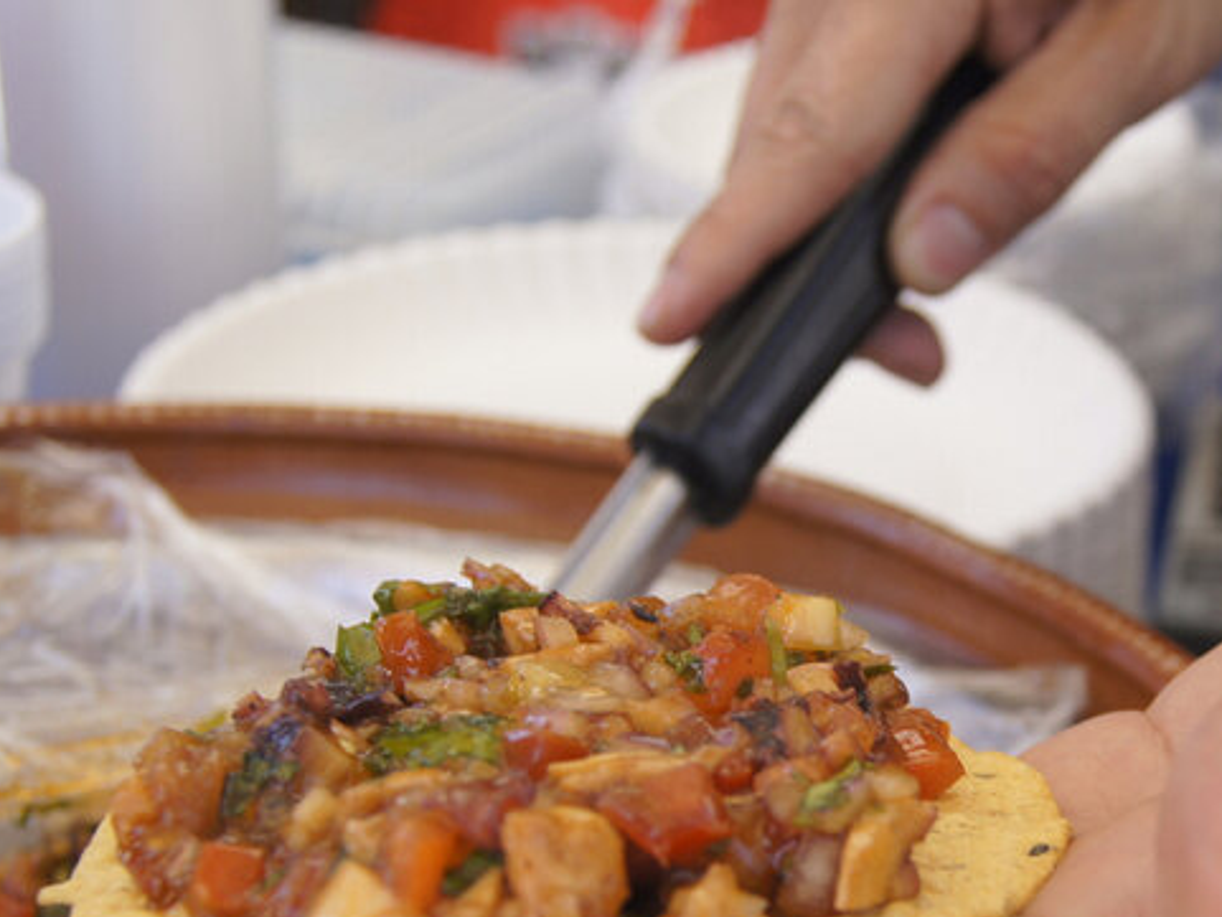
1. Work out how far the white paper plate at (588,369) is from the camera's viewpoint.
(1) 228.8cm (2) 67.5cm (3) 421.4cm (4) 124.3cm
2
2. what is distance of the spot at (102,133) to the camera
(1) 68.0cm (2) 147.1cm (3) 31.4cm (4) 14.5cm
1
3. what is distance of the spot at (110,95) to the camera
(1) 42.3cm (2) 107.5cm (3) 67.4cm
3
